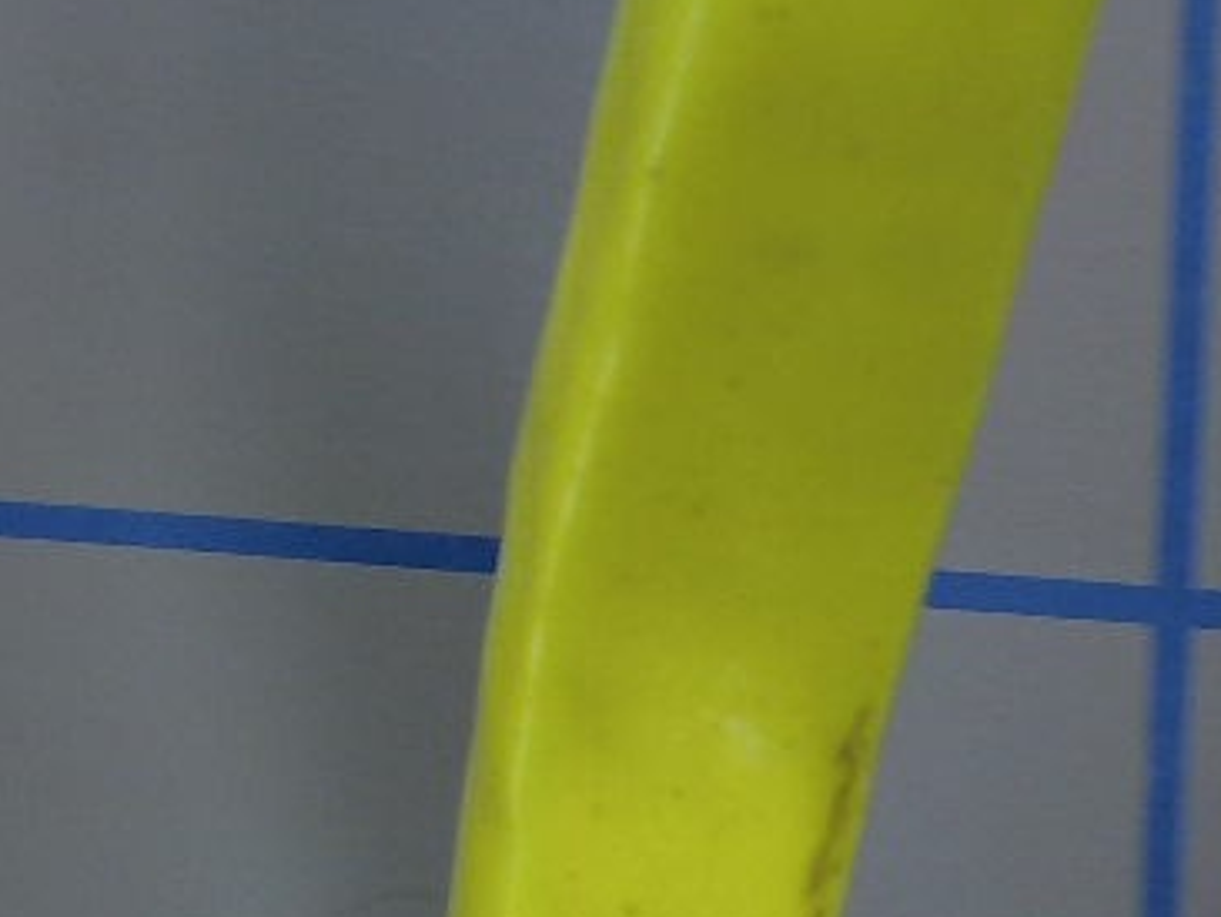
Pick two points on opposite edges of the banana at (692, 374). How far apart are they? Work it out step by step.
Physical size ≈ 3.3 cm
Edges: (545, 338), (964, 442)
Size in pixels = √((964 − 545)² + (442 − 338)²) = 432 px
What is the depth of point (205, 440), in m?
0.424
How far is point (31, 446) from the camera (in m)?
0.430
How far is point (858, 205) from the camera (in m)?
0.107
